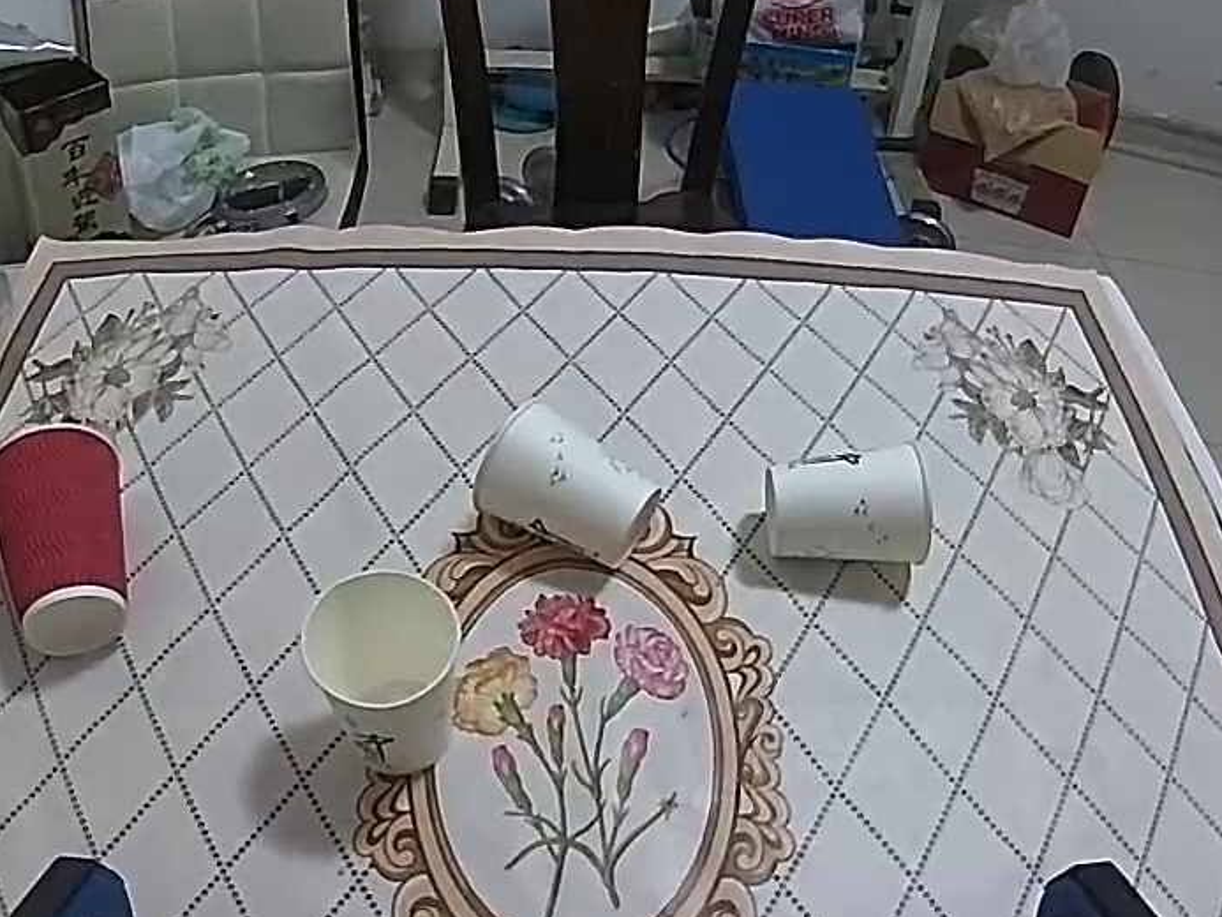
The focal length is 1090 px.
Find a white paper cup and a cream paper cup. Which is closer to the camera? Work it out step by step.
White paper cup: pixel (570, 484), depth: about 59.1 cm
Cream paper cup: pixel (383, 670), depth: about 48.6 cm
Depths: 48.6 < 59.1
Closer to the camera: cream paper cup
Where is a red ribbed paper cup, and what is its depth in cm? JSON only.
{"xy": [53, 531], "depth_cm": 54.0}
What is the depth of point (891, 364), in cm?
75.5
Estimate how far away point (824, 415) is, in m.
0.72
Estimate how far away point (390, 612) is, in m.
0.50
